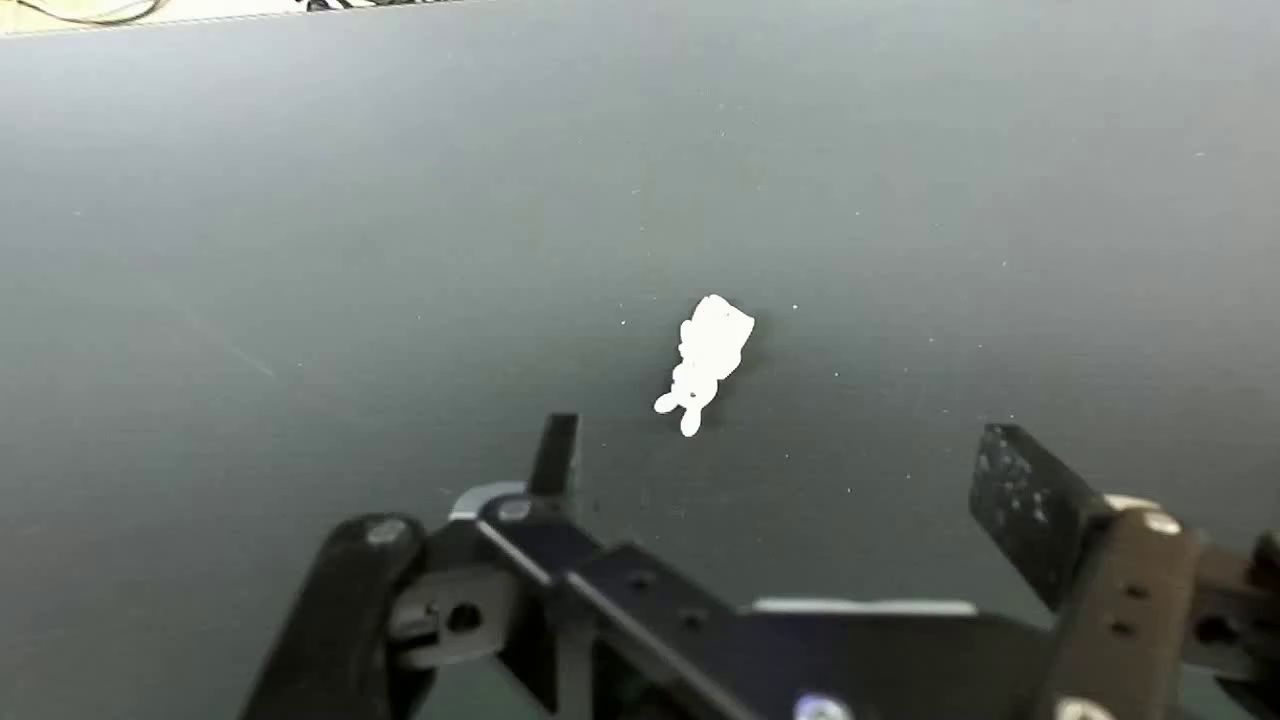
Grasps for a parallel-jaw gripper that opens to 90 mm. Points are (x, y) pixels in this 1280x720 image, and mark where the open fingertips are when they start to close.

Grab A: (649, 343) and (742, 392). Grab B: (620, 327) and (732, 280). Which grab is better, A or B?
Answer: A

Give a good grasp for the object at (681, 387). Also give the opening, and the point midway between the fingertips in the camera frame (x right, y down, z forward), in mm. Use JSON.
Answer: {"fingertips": [[661, 342], [737, 376]], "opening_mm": 60, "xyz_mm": [40, -3, 523]}

